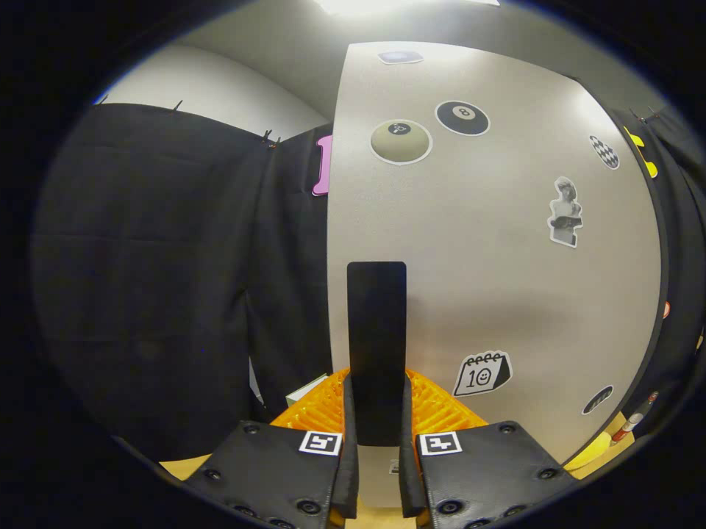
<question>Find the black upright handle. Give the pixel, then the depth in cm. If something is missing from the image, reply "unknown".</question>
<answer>(377, 344), 13.2cm</answer>
